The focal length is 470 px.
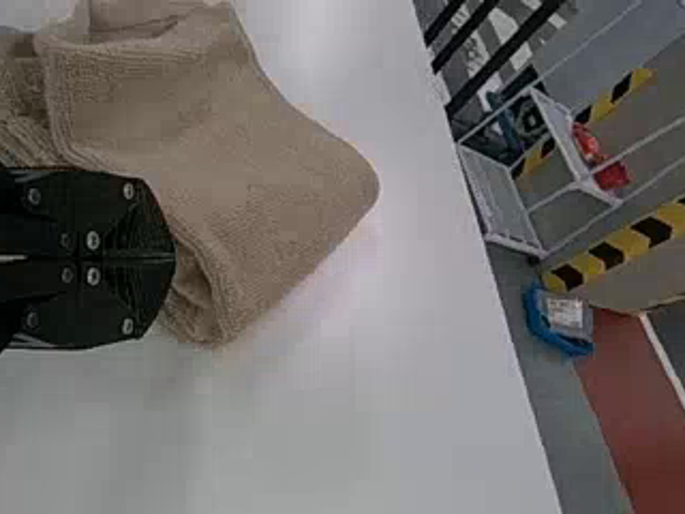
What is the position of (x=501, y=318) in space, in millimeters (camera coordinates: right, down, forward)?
(136, 52, 400)

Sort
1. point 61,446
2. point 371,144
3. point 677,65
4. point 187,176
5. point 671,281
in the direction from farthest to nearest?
point 671,281 → point 677,65 → point 371,144 → point 187,176 → point 61,446

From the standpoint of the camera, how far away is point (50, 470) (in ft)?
0.59

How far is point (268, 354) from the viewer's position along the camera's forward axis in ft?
0.86

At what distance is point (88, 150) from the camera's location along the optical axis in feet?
0.79

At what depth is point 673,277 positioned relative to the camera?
2194 millimetres

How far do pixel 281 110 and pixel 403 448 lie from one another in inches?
9.69

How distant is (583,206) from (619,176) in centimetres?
26.7

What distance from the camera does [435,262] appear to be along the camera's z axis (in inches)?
15.47

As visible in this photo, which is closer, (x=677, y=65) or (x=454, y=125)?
(x=677, y=65)

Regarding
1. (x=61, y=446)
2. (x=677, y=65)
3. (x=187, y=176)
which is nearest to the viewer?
(x=61, y=446)

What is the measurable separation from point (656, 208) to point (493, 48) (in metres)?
2.30

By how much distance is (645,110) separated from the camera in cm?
195.7

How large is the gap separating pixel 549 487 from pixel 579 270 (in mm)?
1986

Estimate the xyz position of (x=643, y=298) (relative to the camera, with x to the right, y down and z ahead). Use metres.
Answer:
(1.517, 0.211, 2.371)

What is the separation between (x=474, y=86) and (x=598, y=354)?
1.37m

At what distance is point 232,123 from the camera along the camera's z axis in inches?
12.20

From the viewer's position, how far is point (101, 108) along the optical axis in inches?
9.55

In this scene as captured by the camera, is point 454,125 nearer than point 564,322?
No

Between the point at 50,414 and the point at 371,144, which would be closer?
the point at 50,414

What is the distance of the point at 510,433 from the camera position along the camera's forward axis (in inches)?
13.11

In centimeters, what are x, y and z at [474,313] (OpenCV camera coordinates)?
(10.8, 4.6, 38.4)

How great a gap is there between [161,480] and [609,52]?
249.6cm
